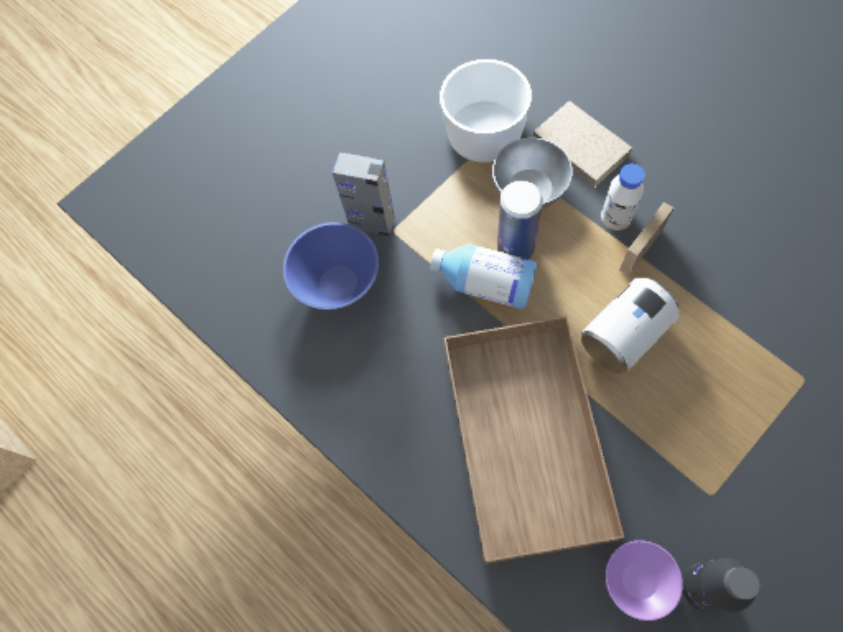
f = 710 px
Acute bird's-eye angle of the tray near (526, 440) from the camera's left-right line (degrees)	81
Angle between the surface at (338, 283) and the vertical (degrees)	90
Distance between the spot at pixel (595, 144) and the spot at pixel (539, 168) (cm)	9
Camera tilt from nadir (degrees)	23
